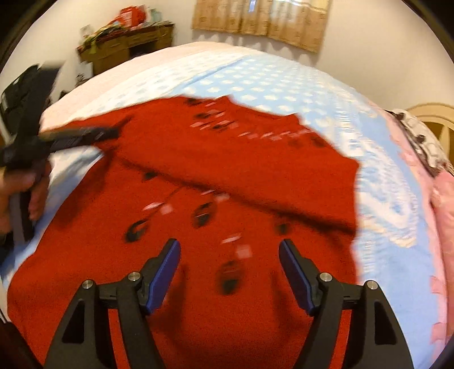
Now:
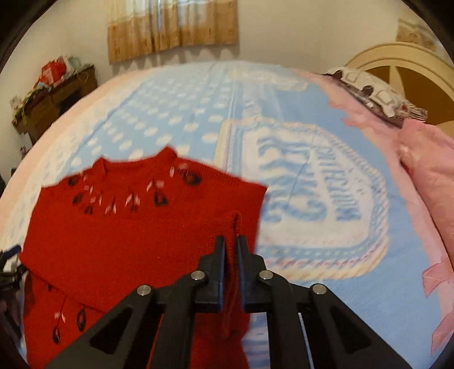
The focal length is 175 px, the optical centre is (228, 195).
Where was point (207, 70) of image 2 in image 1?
[298, 69]
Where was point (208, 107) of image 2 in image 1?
[312, 101]
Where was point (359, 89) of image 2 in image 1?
[414, 136]
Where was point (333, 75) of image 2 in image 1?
[396, 116]
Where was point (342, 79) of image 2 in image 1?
[403, 121]
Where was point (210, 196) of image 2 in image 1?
[331, 157]
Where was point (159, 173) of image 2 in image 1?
[292, 128]
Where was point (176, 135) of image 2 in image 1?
[295, 109]
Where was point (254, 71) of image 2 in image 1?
[337, 86]
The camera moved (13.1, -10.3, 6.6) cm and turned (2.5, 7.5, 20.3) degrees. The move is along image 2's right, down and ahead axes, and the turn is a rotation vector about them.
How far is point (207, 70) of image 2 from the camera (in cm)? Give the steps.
In image 1: (298, 69)
Lens distortion: too large to triangulate
Estimated depth ≈ 67.4 cm
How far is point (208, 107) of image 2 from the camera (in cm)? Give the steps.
In image 1: (312, 101)
Lens distortion: too large to triangulate
Estimated depth ≈ 38.1 cm
